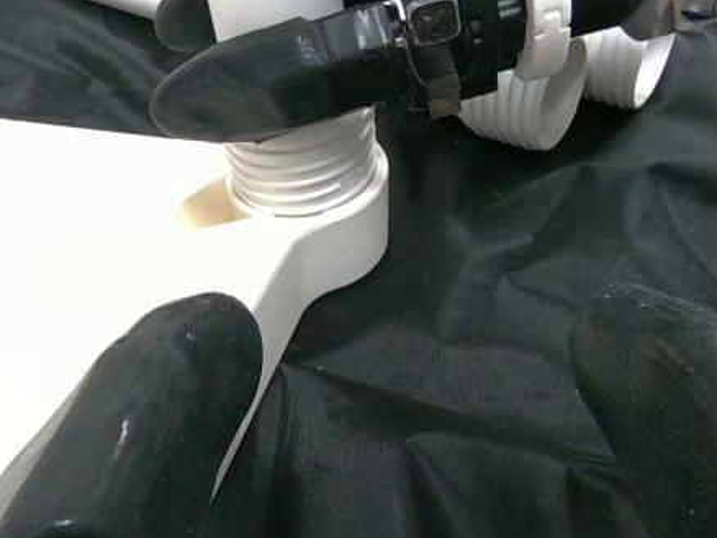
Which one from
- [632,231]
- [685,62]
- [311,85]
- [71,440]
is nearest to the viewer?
[71,440]

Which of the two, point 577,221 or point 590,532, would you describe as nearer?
point 590,532

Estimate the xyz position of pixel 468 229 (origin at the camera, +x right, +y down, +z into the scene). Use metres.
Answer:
(0.039, -0.014, 0.236)

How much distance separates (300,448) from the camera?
182 millimetres

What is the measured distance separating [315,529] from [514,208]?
13.4 centimetres

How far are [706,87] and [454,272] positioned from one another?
0.158m

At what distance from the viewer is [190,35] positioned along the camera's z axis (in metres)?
0.209

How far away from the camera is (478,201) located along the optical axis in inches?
9.67

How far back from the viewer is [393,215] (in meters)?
0.245

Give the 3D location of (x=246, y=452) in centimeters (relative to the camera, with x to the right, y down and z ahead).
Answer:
(-3.1, 5.0, 18.1)

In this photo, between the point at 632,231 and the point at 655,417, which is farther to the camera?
the point at 632,231

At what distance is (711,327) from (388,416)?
124mm

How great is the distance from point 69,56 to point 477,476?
0.291 metres

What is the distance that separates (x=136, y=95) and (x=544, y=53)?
205 mm

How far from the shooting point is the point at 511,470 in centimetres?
17.2

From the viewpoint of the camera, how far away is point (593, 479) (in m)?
0.168

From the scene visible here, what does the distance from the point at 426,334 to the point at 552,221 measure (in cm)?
6.8

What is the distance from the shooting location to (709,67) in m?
0.298

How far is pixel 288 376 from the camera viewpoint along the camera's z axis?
19.9 cm

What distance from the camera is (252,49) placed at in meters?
0.159

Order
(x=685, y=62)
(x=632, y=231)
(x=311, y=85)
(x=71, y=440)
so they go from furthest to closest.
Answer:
(x=685, y=62) > (x=632, y=231) > (x=311, y=85) > (x=71, y=440)

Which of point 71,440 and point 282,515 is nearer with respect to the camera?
point 71,440

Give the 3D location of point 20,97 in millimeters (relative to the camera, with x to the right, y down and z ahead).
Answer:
(-159, -81, 313)
